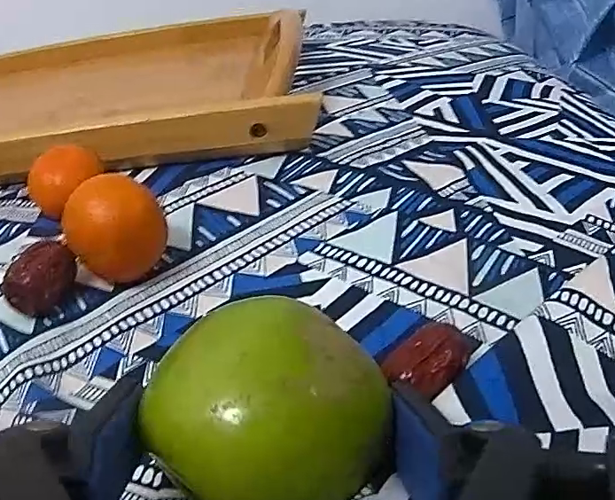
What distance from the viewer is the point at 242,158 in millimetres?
325

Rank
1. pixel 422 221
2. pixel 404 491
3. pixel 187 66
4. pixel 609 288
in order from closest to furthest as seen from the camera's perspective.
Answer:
pixel 404 491 < pixel 609 288 < pixel 422 221 < pixel 187 66

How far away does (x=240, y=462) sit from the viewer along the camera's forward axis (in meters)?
0.112

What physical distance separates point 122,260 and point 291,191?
0.298ft

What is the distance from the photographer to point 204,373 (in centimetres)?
11.9

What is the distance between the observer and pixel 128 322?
0.222 metres

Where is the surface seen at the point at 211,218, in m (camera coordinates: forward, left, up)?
(0.276, 0.040, 0.013)

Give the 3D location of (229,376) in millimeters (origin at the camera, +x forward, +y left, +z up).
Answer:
(117, 14, -23)

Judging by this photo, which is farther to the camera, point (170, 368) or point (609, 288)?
point (609, 288)

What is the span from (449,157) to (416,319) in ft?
0.412

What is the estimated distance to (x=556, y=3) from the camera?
22.06 inches

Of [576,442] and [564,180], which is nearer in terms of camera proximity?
[576,442]

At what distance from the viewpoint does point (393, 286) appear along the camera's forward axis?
232mm

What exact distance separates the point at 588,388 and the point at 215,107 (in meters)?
0.213

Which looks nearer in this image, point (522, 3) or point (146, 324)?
point (146, 324)

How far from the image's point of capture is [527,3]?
64.4 centimetres

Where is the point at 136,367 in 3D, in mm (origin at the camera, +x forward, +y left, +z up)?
(204, 54, -38)

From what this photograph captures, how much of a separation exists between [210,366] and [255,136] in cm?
20.8

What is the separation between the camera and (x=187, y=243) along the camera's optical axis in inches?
10.25

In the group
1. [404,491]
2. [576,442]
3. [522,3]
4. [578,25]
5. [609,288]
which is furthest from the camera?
[522,3]

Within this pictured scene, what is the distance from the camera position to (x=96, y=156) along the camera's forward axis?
0.287m

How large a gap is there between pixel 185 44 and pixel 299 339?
0.449 m
